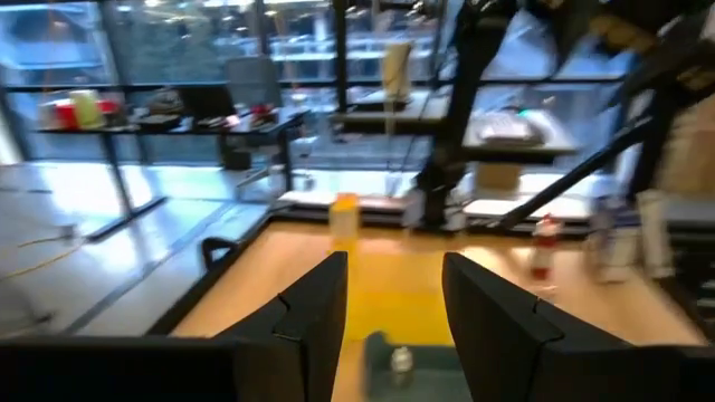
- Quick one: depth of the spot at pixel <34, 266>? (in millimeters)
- Close to 2214mm.
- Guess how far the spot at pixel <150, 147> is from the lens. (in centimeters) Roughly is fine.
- Maybe 356cm.
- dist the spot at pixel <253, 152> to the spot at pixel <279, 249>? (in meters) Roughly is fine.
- Looks like 2.93m.
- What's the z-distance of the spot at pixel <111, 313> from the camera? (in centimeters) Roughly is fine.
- The depth is 180cm.
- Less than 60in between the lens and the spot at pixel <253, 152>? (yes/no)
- No
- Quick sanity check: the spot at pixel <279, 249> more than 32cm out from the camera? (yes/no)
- Yes
